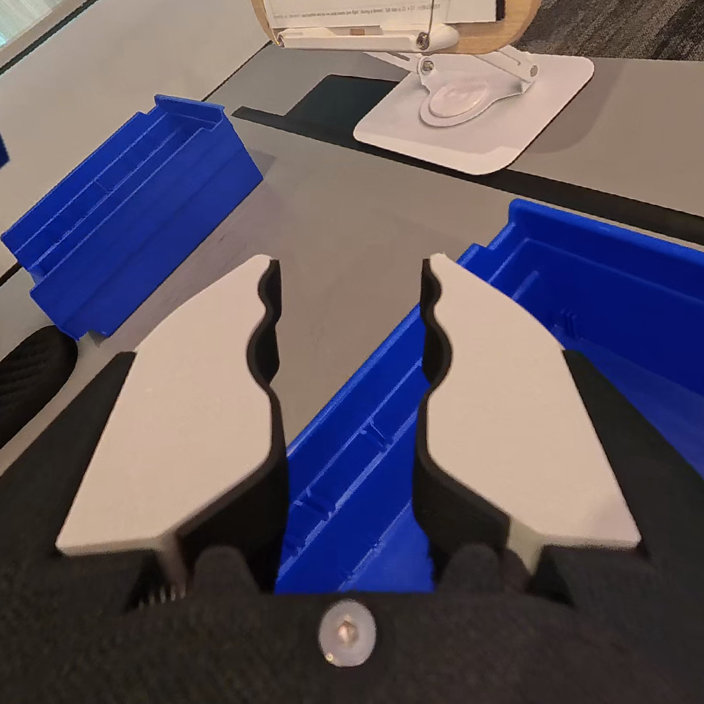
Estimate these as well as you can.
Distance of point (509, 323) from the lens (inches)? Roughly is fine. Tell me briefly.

From the viewpoint of this photo, point (509, 323) is 4 inches away.

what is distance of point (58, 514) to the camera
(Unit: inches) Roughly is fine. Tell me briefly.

From the lens, point (58, 514) is about 3 inches away.

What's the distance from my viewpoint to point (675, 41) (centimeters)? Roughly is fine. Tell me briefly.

Point (675, 41) has a depth from the camera of 139 centimeters.

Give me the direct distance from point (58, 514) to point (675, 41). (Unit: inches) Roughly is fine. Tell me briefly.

Straight-line distance, point (58, 514) to point (675, 41): 76 inches.

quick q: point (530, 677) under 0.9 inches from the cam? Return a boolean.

False

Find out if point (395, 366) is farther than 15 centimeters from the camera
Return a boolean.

True

